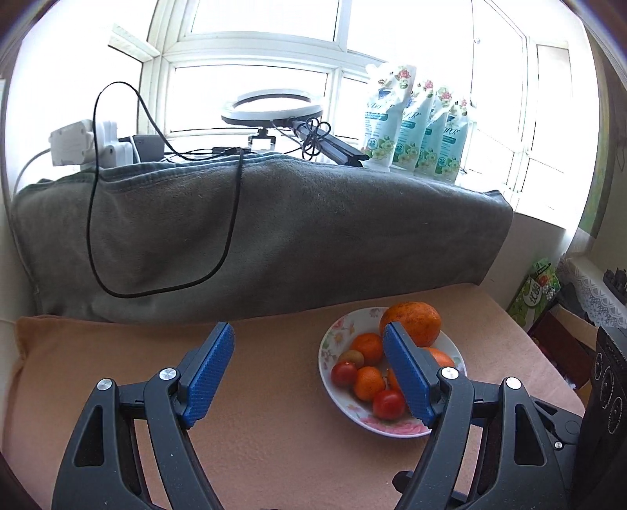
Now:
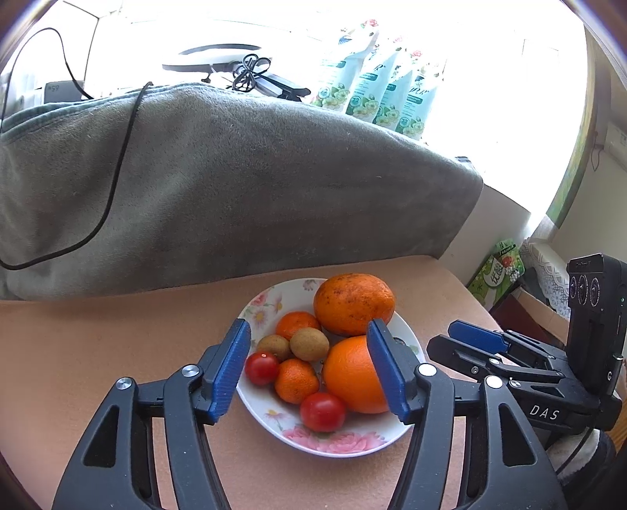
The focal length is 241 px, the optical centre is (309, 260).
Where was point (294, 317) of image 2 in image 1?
[365, 337]
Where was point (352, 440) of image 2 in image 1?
[410, 426]
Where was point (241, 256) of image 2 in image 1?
[322, 291]
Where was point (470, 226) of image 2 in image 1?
[506, 252]
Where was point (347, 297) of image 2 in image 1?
[406, 319]
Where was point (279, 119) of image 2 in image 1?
[351, 187]
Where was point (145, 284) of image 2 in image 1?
[243, 313]
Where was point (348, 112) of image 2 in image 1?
[394, 160]
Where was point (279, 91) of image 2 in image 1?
[344, 157]
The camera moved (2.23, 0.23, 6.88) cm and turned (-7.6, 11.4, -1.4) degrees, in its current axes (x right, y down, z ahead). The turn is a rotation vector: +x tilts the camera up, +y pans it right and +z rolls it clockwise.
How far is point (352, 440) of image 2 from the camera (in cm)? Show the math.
In image 1: (410, 426)
Lens distortion: too large to triangulate
Estimated depth ≈ 13.7 cm
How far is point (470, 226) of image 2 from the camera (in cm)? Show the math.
In image 1: (506, 252)
Lens distortion: too large to triangulate
Estimated depth ≈ 46.0 cm
